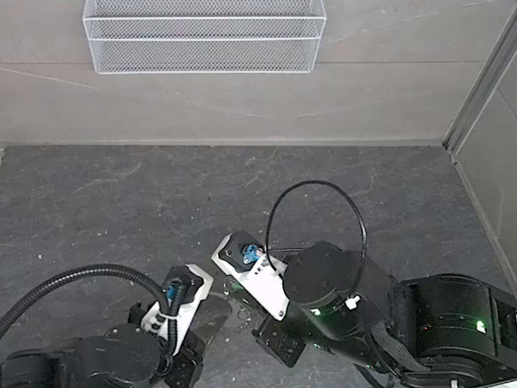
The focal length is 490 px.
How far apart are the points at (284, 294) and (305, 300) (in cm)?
2.2
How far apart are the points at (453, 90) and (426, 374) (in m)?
0.959
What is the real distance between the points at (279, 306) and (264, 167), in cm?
71.2
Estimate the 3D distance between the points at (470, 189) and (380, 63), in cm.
41.6
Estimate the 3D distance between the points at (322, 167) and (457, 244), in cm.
33.4
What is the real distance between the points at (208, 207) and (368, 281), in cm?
75.5
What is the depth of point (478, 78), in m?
1.110
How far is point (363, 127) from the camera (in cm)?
124.9
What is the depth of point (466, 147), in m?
1.247
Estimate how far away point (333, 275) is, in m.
0.380
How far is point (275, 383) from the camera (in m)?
0.865
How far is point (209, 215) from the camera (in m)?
1.103
